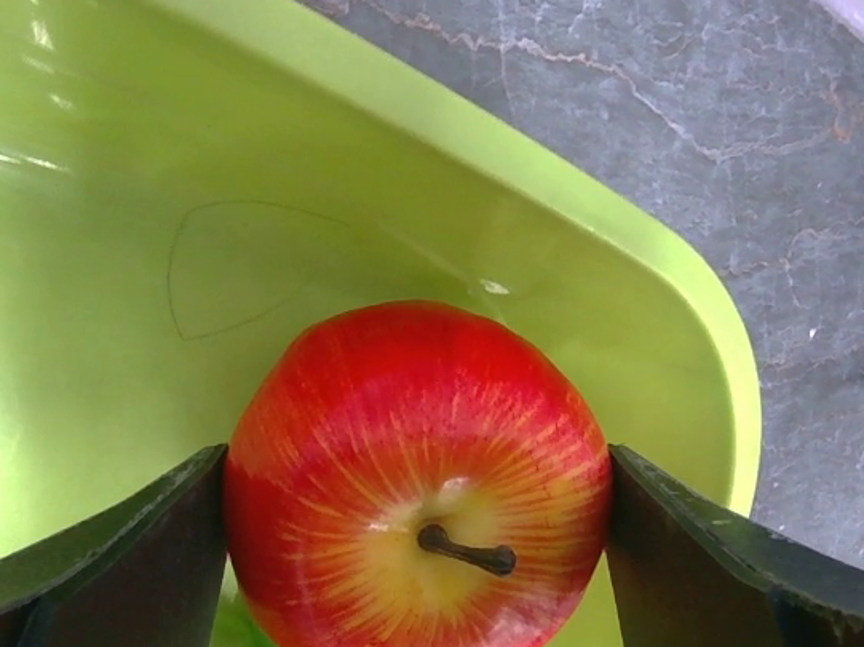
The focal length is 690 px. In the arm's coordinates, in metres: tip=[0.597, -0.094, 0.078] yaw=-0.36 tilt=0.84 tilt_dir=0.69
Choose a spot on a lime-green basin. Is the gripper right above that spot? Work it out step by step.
Lime-green basin: pixel (85, 182)
Where the gripper would land: (418, 461)
Gap right in the picture ≈ -0.058 m
Gap up in the picture ≈ 0.060 m
Picture right, in the arm's axes = (cos(yaw), sin(yaw)) = (cos(-0.36), sin(-0.36)) = (0.936, -0.352)
Picture up, in the arm's axes = (-sin(yaw), cos(yaw)) = (0.352, 0.936)
Move = gap right * picture right + gap up * picture up = -0.058 * (0.936, -0.352) + 0.060 * (0.352, 0.936) = (-0.033, 0.077) m
New position = tip + move = (0.597, -0.094) + (-0.033, 0.077) = (0.564, -0.017) m
Length of the move = sqrt((-0.033)^2 + 0.077^2) = 0.084 m
Lined up (within 0.02 m)? 0.084 >= 0.02, so no
